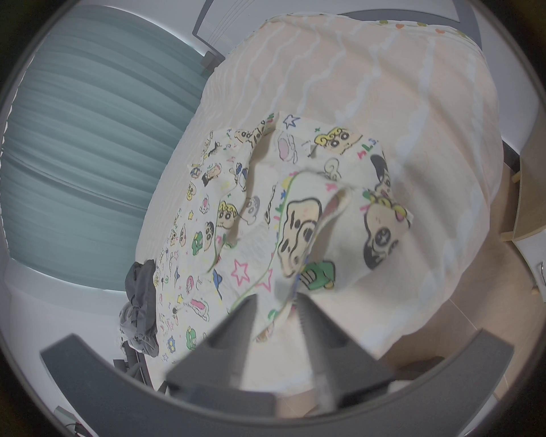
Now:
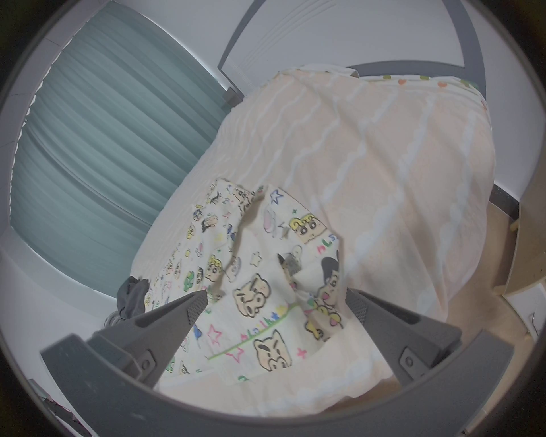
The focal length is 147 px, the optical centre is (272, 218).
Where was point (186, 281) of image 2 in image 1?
[195, 244]
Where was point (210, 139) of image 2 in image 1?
[193, 108]
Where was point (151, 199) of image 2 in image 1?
[143, 183]
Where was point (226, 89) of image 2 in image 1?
[204, 54]
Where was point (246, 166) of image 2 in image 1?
[244, 111]
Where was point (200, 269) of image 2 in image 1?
[209, 223]
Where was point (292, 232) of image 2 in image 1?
[321, 148]
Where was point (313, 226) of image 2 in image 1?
[345, 137]
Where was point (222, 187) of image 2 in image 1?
[220, 135]
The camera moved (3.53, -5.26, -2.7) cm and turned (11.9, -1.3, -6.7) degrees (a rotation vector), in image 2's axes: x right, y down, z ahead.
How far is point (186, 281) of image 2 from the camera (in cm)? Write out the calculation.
Same point in image 1: (195, 244)
Lens distortion: too large to triangulate
Depth ≈ 29.1 cm
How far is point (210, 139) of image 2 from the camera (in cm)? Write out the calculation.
Same point in image 1: (193, 108)
Lens distortion: too large to triangulate
Depth ≈ 138.5 cm
